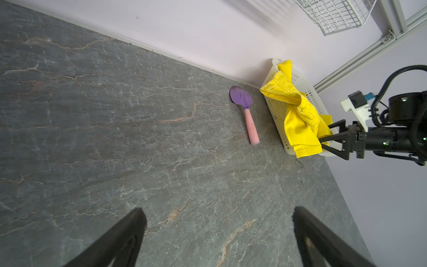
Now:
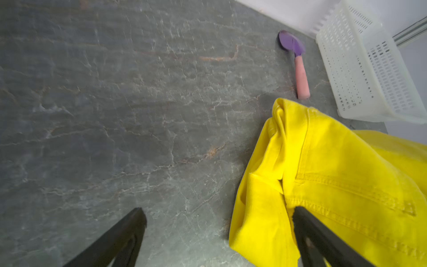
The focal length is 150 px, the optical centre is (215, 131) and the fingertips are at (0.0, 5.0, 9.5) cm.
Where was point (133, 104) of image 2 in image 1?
[88, 182]
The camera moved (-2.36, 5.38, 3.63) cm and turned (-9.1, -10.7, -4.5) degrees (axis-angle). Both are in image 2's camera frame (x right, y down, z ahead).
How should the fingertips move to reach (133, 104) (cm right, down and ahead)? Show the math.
In image 1: (88, 182)
Lens distortion: small, but non-square pixels can throw off triangulation
Depth by eye ≈ 21.3 cm
Right of the camera ≈ -11.6 cm
Down from the camera ≈ -3.6 cm
From the fingertips = (right, down, depth) − fingertips = (-11.6, -3.6, 21.3) − (0.0, 5.0, 9.5) = (-11.6, -8.6, 11.8) cm
Between the fingers? no
